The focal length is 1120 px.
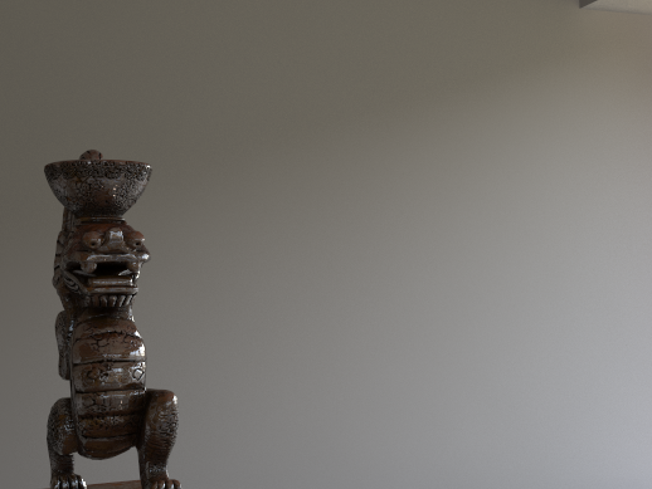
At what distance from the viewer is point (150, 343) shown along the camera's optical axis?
438 cm

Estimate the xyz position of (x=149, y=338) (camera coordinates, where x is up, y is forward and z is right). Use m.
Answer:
(-0.37, 4.38, -0.68)

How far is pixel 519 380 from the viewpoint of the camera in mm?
4948

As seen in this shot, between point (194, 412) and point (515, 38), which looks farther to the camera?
point (515, 38)

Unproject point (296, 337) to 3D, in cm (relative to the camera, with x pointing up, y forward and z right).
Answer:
(-38, 459, -12)

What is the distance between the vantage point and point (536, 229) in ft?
16.5

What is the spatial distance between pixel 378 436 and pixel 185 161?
1.40 m

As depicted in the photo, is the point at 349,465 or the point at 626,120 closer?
the point at 349,465

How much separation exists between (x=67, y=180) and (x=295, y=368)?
12.1 ft

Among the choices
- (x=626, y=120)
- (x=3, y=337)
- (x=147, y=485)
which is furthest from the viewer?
(x=626, y=120)

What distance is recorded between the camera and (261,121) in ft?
15.1

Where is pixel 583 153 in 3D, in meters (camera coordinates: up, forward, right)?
(0.42, 5.15, 1.20)

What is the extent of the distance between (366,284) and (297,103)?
815mm

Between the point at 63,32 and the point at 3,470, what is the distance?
5.46ft

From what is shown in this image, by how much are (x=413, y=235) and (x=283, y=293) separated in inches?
25.2

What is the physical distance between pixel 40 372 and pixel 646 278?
2.79 metres

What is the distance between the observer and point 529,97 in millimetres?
5070

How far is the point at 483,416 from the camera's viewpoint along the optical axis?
4.87 m

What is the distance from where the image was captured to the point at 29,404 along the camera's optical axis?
4.21 m

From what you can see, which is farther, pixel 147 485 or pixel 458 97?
pixel 458 97

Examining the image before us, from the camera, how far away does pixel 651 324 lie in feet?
17.1

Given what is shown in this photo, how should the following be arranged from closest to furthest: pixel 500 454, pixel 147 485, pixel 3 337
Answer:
pixel 147 485 → pixel 3 337 → pixel 500 454

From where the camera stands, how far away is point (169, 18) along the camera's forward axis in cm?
450
